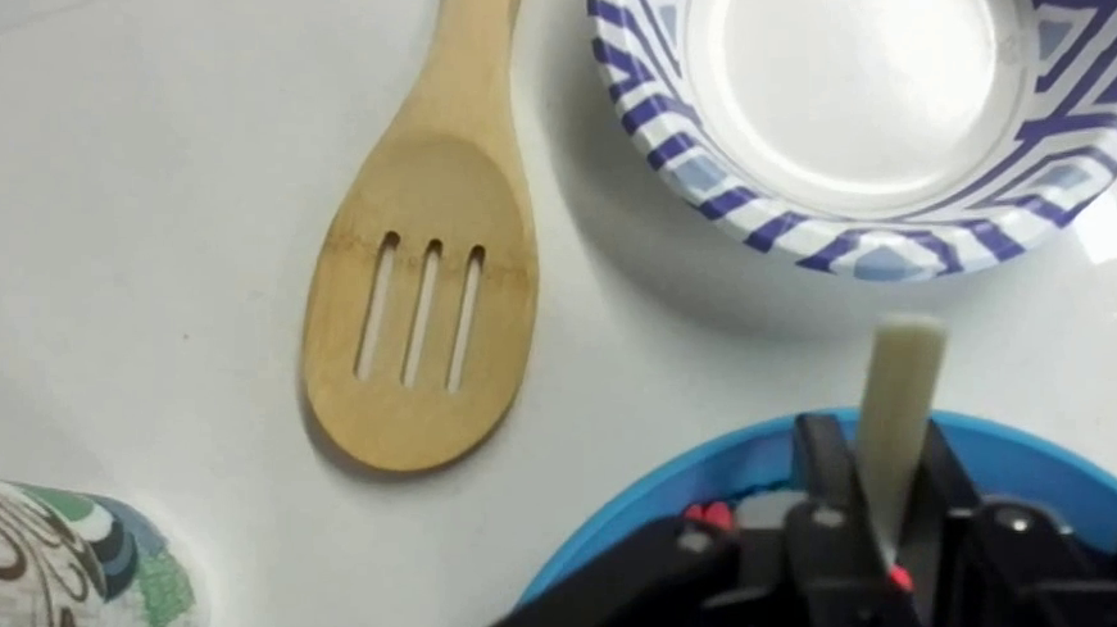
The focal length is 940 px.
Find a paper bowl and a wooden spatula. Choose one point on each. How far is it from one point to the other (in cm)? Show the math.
Paper bowl: at (888, 85), depth ≈ 26.8 cm
Wooden spatula: at (426, 251), depth ≈ 25.9 cm
Gap across the image ≈ 13.8 cm
Depth gap = 26.8 - 25.9 = 0.9 cm
Straight-line distance = √(gap across the image² + depth gap²) = √(13.8² + 0.9²) = 13.8 cm
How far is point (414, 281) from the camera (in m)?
0.256
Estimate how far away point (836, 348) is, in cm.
26.1
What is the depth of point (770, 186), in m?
0.258
